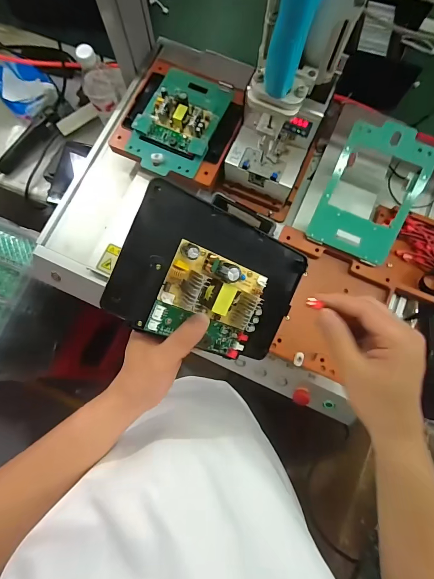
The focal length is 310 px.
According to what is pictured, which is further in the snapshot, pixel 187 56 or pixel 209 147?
pixel 187 56

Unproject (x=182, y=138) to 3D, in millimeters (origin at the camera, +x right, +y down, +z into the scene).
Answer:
(-60, -257, 524)

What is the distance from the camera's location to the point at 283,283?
33.8 cm

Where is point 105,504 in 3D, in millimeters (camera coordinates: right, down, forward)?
(-93, 178, 255)

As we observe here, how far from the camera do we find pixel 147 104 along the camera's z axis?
538 millimetres

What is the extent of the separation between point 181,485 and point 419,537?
0.22 metres

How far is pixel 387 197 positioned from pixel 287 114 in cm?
31.9

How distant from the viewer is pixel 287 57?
0.959 ft

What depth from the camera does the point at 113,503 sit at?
25.5cm

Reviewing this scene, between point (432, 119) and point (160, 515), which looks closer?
point (160, 515)

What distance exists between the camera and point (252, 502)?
0.915ft

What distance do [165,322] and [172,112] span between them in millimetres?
408

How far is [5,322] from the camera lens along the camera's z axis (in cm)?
67.5

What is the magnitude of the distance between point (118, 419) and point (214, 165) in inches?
16.50

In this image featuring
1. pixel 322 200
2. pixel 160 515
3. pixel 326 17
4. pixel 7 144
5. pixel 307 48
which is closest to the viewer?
pixel 160 515

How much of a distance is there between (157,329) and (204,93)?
1.553 feet

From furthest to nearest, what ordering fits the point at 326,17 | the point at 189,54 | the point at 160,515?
the point at 189,54
the point at 326,17
the point at 160,515

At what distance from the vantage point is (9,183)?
2.437 feet

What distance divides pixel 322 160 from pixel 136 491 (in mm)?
577

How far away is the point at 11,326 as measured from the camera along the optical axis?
27.55 inches

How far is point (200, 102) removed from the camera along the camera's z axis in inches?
21.40

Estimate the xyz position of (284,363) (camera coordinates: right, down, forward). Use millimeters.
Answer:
(118, 128, 533)

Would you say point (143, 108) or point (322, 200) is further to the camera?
point (143, 108)
